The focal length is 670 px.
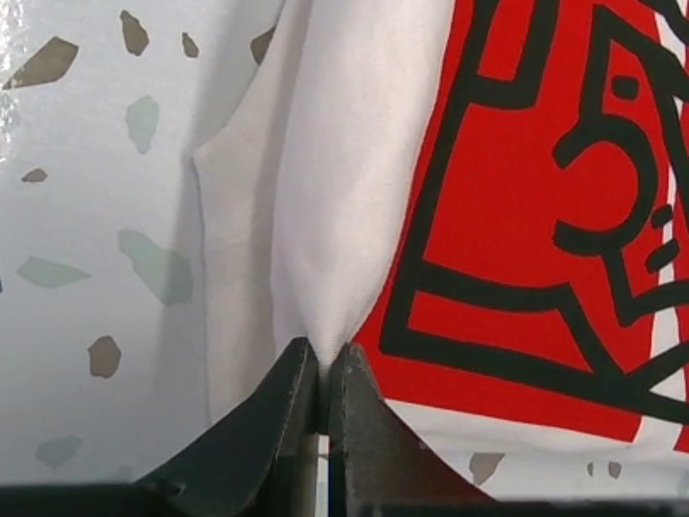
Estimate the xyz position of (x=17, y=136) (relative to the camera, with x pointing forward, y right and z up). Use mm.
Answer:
(154, -76, 28)

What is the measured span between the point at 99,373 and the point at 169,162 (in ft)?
0.181

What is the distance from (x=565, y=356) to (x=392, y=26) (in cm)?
10.3

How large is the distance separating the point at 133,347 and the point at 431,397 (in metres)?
0.077

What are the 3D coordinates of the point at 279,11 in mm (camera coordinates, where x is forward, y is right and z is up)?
(179, -18, 67)

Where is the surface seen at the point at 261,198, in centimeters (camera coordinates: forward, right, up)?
(17.6, -2.2, 1.6)

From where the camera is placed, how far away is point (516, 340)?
0.179m

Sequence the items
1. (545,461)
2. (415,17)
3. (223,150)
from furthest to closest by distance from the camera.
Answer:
1. (545,461)
2. (223,150)
3. (415,17)

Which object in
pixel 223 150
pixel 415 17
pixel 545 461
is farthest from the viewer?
pixel 545 461

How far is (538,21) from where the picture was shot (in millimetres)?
174

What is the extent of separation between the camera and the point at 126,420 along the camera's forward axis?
0.169 meters

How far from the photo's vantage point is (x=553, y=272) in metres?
0.182

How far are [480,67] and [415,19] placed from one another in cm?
2.9

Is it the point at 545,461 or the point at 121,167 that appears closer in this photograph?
the point at 121,167

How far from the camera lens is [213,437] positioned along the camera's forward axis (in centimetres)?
9.2

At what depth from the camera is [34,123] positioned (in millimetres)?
156

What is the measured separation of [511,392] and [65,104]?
135mm

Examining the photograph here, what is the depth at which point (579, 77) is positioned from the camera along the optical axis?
17.9 cm

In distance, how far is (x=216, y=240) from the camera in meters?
0.175

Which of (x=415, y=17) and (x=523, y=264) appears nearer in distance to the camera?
(x=415, y=17)

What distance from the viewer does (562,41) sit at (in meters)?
0.176

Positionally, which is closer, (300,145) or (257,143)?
(300,145)

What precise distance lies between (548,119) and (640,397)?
89 mm
